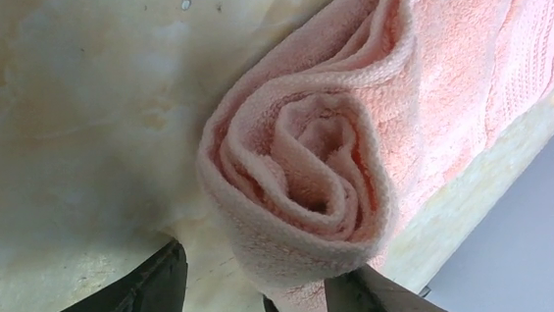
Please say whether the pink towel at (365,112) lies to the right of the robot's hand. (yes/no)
Yes.
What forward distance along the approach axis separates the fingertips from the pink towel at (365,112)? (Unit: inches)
Something like 0.4 in.
